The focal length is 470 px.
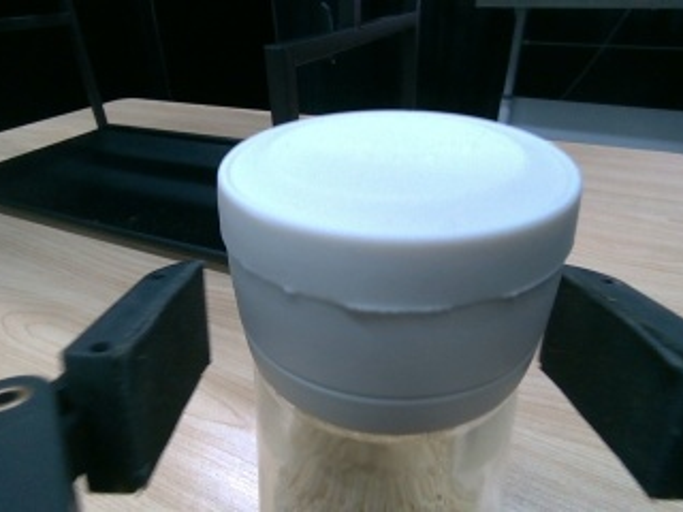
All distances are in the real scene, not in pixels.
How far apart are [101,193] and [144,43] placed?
1.266 metres

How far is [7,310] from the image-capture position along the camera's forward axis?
247 millimetres

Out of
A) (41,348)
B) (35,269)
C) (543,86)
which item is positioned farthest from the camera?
(543,86)

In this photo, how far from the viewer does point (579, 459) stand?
0.167 meters

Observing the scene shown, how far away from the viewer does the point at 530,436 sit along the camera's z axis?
6.90 inches

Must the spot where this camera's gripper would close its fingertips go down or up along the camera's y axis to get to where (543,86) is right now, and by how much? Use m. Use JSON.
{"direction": "up", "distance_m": 0.612}

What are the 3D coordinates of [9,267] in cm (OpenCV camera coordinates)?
(-20.6, 0.7, 28.4)

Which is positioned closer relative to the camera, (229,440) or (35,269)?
(229,440)

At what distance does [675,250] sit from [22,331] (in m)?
0.371

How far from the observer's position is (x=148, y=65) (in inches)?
55.88

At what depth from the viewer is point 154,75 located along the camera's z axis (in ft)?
4.700

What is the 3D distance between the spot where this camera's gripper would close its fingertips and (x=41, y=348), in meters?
0.188

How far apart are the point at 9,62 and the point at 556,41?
5.351 feet

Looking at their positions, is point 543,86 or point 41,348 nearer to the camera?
point 41,348

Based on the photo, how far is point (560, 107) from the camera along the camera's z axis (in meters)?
1.609

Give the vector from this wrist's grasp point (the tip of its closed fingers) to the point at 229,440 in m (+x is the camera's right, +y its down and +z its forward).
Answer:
(-0.050, 0.065, 0.065)

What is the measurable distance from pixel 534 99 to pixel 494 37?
0.891 ft

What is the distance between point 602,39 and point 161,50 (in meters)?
1.413

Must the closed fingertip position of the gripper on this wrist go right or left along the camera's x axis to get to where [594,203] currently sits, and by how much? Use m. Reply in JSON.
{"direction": "right", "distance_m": 0.179}

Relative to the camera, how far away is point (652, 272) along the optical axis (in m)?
0.265

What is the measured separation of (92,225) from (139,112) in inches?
13.46

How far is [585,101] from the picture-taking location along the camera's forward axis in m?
1.625

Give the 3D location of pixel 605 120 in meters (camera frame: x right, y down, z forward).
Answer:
(0.888, -0.457, 1.567)

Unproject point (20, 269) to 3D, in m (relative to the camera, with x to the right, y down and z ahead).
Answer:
(-0.199, 0.009, 0.282)

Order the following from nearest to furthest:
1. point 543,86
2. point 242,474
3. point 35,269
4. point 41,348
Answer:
point 242,474, point 41,348, point 35,269, point 543,86

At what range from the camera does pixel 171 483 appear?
0.162 meters

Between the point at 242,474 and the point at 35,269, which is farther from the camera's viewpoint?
the point at 35,269
